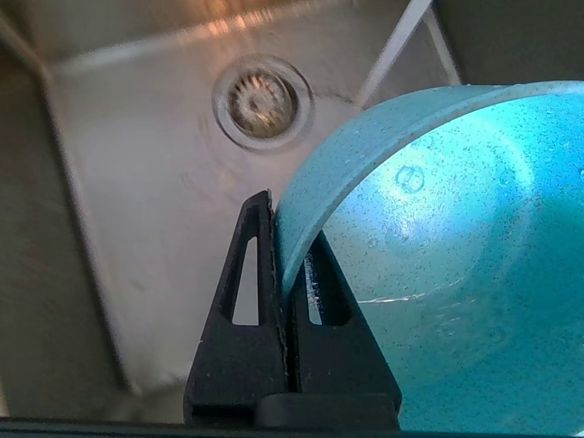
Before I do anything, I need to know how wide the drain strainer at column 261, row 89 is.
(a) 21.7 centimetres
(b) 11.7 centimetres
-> b
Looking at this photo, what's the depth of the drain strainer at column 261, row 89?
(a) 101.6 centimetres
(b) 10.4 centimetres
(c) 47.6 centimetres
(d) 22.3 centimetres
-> c
